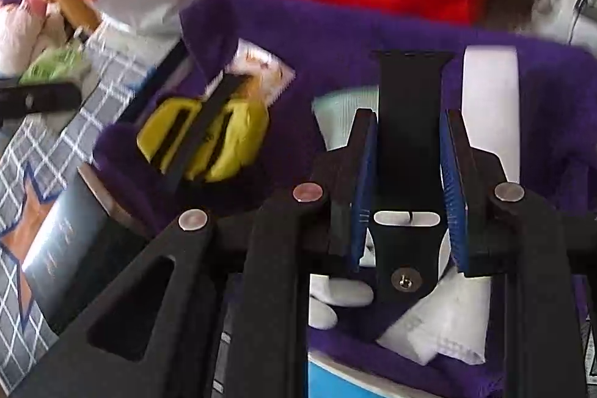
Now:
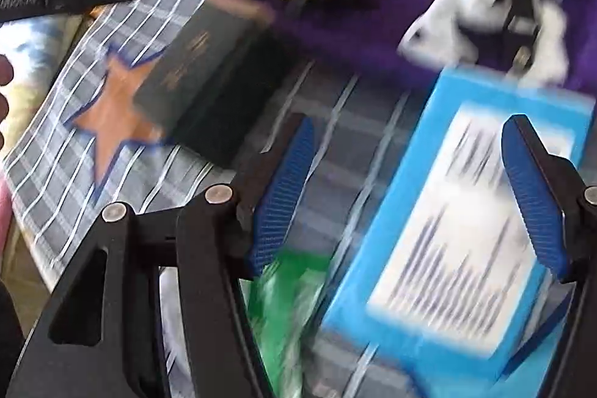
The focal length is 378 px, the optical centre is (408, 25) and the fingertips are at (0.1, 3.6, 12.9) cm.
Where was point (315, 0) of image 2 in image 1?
[190, 183]
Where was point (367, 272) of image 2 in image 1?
out of view
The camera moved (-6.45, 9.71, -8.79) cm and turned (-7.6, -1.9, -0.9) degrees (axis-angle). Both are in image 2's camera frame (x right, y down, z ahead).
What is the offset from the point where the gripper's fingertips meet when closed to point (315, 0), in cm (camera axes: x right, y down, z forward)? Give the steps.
Match in image 1: (190, 183)
Lens distortion: too large to triangulate
Depth ≈ 31.3 cm
Right of the camera ≈ -7.9 cm
Down from the camera ≈ -2.1 cm
Offset = (right, down, depth) - fingertips = (-7.9, -2.1, 31.3) - (0.1, 3.6, 12.9) = (-8.0, -5.7, 18.4) cm
If I closed now, would that point be between the fingertips? no
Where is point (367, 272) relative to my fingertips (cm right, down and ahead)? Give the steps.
Match in image 1: out of view, so can't triangulate
Depth ≈ 15.1 cm
Right of the camera ≈ -2.0 cm
Down from the camera ≈ 11.8 cm
Offset = (right, down, depth) - fingertips = (-2.0, 11.8, 15.1) - (0.1, 3.6, 12.9) = (-2.1, 8.2, 2.2) cm
If I closed now, would that point be between the fingertips? no
